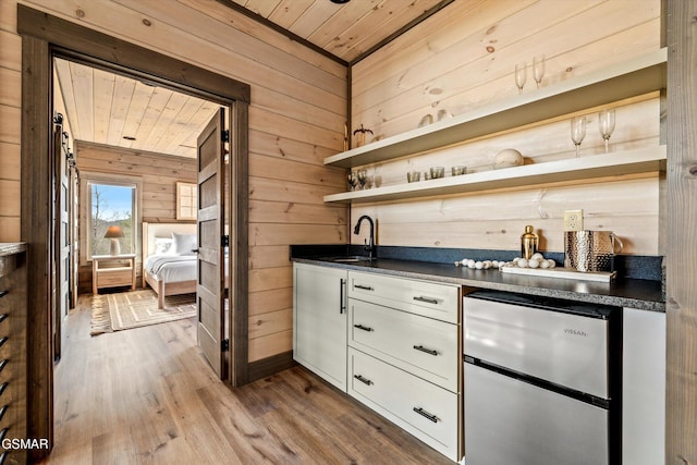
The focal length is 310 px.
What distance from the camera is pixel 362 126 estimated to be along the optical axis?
9.15ft

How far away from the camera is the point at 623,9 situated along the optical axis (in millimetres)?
1449

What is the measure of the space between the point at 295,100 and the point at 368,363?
2.05 metres

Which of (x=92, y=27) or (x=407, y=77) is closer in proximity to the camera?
(x=92, y=27)

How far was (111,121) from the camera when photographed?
4.29m

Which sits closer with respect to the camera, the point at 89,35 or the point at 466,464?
the point at 466,464

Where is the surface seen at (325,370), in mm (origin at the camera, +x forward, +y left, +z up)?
(2164, 162, -958)

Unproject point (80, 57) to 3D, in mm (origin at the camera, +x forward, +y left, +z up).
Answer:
(1670, 1435, 937)

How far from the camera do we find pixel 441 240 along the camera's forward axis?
85.2 inches

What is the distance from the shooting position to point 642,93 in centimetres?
139

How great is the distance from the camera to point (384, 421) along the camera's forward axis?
1812mm

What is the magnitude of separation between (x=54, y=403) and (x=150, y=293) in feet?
12.0

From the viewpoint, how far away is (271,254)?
241cm

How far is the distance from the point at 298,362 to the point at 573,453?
5.94 ft

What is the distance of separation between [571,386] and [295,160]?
2.20 metres

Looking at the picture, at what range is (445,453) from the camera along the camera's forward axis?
1.45 metres

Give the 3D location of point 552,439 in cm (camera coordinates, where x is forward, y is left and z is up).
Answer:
(110, -72, -73)

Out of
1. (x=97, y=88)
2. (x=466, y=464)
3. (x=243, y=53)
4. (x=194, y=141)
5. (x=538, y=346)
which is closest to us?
(x=538, y=346)

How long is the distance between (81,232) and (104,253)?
515 mm

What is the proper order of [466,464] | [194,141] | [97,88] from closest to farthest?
[466,464], [97,88], [194,141]

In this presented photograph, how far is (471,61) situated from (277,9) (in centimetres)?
141

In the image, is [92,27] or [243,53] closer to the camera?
[92,27]

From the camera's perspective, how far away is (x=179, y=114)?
4043mm
